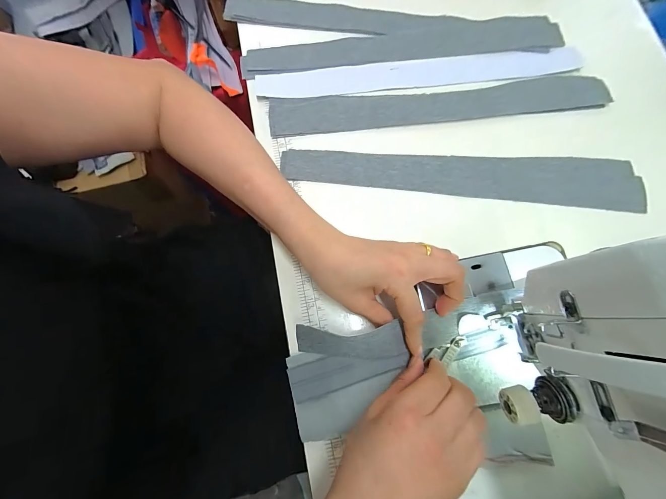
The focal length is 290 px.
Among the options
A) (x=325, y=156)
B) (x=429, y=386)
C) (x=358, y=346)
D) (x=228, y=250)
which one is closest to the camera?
(x=429, y=386)

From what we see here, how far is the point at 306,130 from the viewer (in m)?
0.33

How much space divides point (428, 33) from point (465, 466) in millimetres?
457

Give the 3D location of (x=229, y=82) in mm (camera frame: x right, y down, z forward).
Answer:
(-184, -298, 520)

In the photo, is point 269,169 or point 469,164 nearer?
point 269,169

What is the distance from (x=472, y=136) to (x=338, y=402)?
32.9 centimetres

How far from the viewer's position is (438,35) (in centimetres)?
36.7

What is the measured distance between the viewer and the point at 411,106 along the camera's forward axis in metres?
0.34

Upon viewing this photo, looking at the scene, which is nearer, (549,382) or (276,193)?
(549,382)

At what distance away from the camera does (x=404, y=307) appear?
0.795ft

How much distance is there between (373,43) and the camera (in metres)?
0.36

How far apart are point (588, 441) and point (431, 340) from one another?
0.544 feet

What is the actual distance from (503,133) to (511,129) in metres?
0.01

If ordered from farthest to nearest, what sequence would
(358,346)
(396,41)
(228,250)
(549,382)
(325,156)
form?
1. (228,250)
2. (396,41)
3. (325,156)
4. (358,346)
5. (549,382)

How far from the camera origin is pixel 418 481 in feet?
0.65

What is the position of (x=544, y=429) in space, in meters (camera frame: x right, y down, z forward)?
(0.193, 0.165, 0.265)

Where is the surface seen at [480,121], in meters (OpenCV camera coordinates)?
(0.175, -0.151, 0.343)

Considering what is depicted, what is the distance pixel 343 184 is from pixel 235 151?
0.12 meters

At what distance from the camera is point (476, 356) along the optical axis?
279 millimetres

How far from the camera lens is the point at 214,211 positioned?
2.787ft

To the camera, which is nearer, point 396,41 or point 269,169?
point 269,169

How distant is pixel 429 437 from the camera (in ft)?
0.67

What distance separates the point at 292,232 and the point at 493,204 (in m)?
0.23
